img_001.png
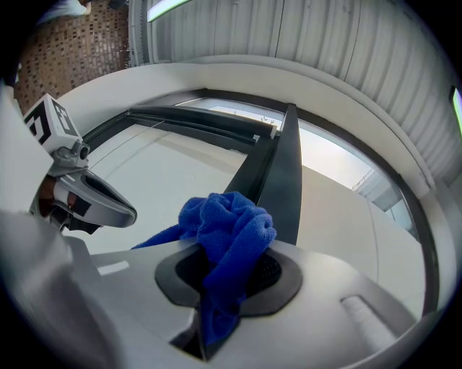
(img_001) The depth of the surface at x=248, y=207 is 0.092 metres.
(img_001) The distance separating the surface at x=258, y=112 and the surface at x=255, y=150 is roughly 0.958 metres.
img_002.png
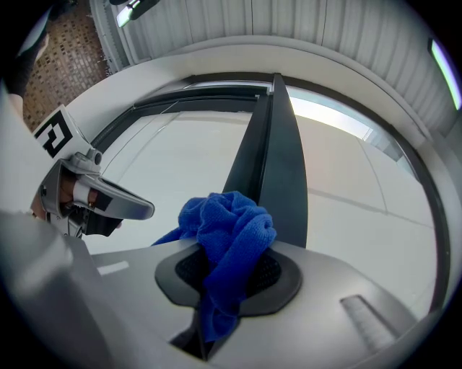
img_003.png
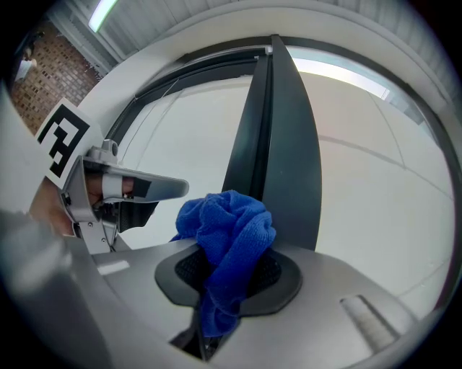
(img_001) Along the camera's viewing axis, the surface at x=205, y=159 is 0.330 metres out.
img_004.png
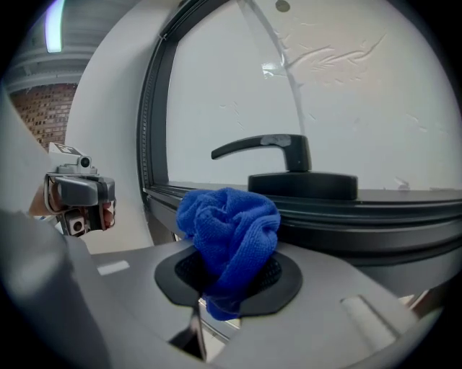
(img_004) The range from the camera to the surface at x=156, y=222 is 0.387 metres.
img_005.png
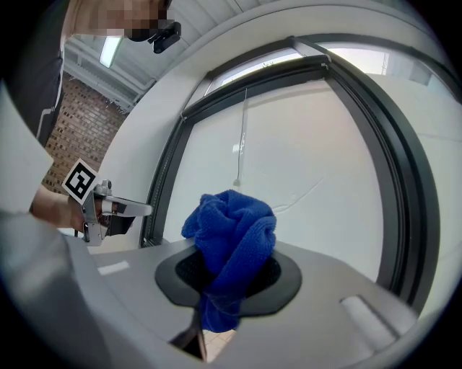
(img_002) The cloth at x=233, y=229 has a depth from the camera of 0.083 metres.
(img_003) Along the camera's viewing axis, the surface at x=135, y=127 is 0.488 metres out.
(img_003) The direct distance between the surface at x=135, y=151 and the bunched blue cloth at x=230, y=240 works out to 0.554 metres.
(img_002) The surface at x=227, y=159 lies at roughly 0.288 metres from the camera.
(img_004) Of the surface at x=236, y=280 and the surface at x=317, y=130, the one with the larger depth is the surface at x=317, y=130.
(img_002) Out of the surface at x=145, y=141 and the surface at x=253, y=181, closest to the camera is the surface at x=253, y=181.
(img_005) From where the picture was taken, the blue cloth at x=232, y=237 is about 0.074 metres away.
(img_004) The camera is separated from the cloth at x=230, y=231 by 0.077 metres.
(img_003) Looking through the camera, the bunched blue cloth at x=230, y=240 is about 0.079 metres away.
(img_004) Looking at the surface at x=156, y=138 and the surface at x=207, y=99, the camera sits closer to the surface at x=207, y=99.
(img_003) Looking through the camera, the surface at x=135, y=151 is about 0.384 metres away.
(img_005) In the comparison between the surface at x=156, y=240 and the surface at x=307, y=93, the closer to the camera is the surface at x=307, y=93.
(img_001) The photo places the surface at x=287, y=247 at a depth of 0.072 metres.
